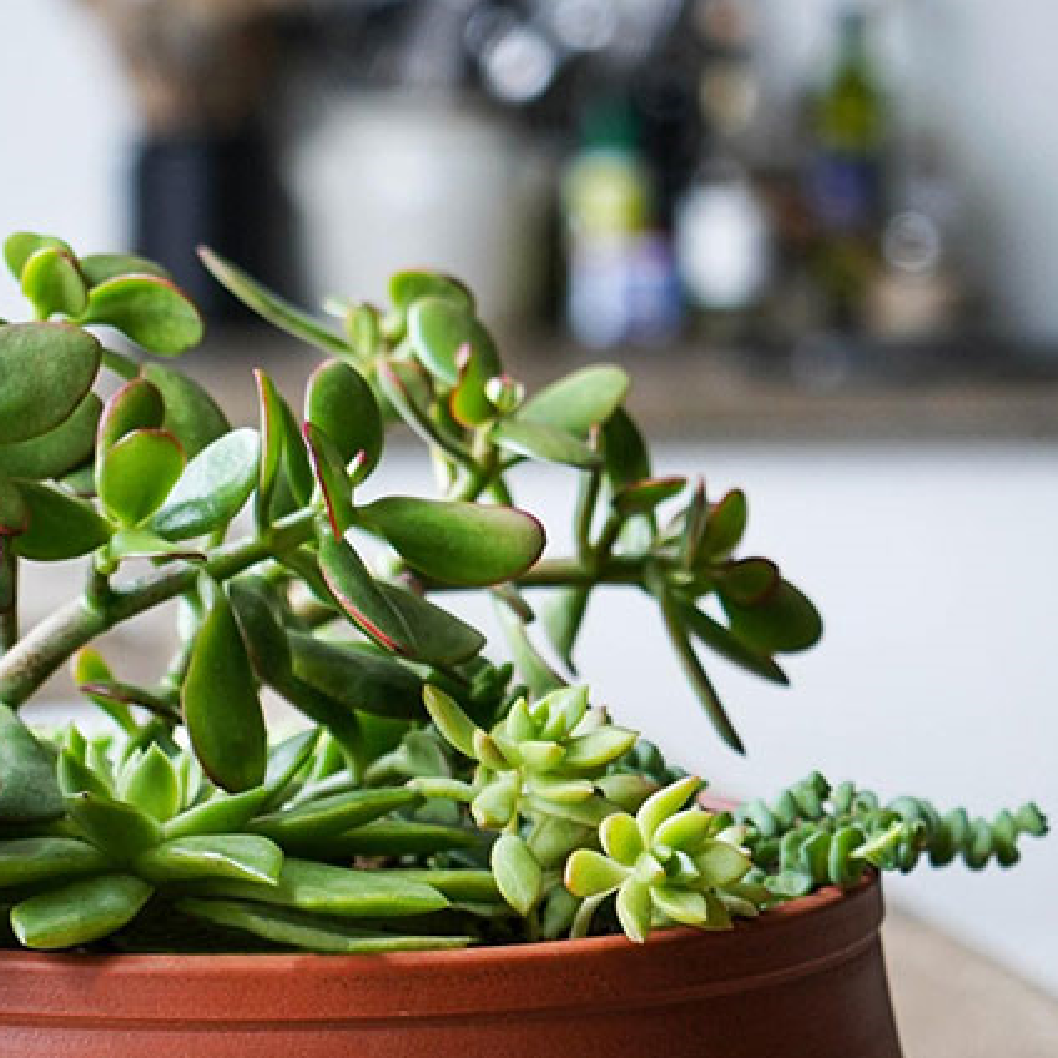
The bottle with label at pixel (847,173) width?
75 mm

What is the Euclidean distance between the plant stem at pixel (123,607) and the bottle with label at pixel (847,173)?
3359 mm

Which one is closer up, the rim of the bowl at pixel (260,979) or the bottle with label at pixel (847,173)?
the rim of the bowl

